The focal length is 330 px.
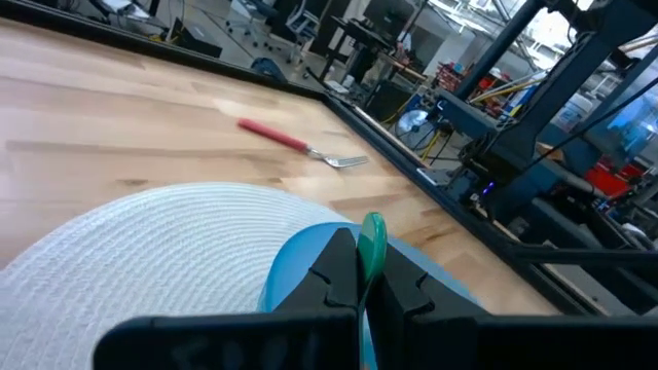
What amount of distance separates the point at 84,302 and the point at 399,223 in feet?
1.16

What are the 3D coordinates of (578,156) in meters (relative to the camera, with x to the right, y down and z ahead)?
(0.713, -0.090, 0.954)

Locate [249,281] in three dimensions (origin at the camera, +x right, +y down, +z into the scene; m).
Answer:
(-0.058, 0.066, 0.234)

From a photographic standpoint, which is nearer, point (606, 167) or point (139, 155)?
point (139, 155)

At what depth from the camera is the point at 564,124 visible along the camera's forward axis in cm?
90.4

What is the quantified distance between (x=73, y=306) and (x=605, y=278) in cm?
88.1

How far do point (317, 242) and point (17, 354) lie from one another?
0.14 meters

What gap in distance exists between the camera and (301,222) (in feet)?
1.07

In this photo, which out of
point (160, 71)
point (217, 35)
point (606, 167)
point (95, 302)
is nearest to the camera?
point (95, 302)

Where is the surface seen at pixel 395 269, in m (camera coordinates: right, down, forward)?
(0.015, 0.019, 0.077)

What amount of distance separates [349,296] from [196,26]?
399.4 cm

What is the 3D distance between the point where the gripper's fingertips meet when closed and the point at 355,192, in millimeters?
344

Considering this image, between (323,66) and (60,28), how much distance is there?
5155mm

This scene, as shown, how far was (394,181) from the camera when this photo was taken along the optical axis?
574mm

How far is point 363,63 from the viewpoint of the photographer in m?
4.74

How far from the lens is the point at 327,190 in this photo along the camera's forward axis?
0.42m

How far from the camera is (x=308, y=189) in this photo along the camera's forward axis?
1.290 feet

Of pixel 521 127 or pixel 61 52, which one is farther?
pixel 521 127

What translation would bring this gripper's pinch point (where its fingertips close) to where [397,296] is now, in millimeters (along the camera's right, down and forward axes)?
(3, 2, -44)

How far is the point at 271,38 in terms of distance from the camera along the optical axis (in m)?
5.28

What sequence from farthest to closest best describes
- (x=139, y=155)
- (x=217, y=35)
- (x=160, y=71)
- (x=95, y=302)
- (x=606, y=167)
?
(x=217, y=35), (x=606, y=167), (x=160, y=71), (x=139, y=155), (x=95, y=302)

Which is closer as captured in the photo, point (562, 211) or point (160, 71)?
point (160, 71)

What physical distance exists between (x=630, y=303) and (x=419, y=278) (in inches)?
33.68

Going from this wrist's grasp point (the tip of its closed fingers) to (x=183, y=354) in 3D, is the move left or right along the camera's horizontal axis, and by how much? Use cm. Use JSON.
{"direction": "left", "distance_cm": 2.6}

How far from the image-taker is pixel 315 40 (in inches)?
205.05

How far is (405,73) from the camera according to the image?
471.6cm

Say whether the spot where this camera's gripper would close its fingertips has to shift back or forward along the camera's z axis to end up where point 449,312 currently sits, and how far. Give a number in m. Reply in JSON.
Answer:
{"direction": "back", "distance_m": 0.051}
